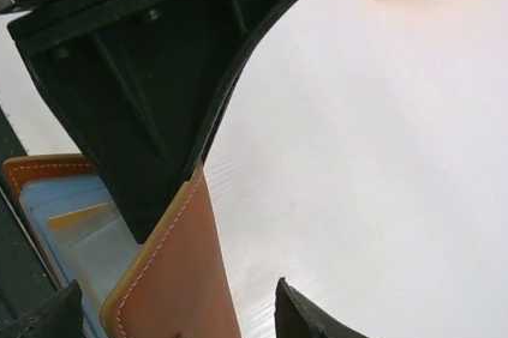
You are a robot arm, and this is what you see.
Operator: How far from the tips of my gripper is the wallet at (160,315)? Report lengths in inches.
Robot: 0.3 inches.
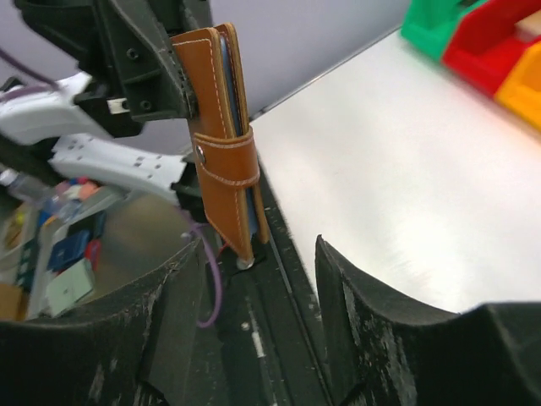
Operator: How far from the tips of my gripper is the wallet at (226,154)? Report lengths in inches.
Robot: 1.7 inches.
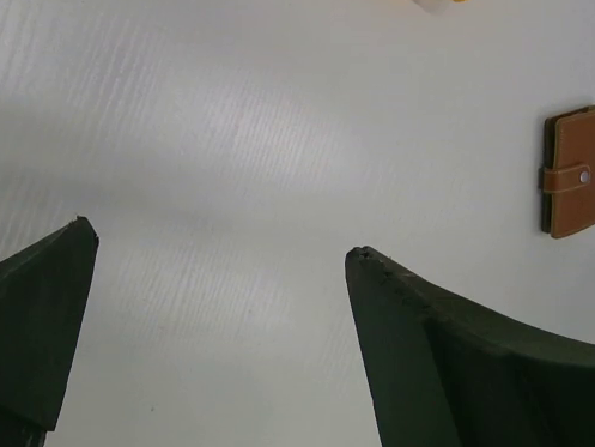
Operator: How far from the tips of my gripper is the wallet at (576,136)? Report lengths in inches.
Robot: 14.8 inches.
